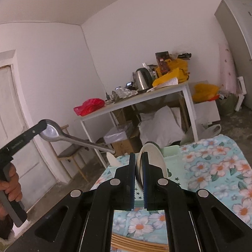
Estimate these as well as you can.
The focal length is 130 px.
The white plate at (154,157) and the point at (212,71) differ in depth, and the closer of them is the white plate at (154,157).
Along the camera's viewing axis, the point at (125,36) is 1.91 metres out.
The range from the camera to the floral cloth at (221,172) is 0.27 metres.
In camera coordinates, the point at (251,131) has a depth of 0.89 metres.
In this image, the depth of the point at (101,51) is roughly 2.25 metres.
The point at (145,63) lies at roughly 1.96 metres from the camera.
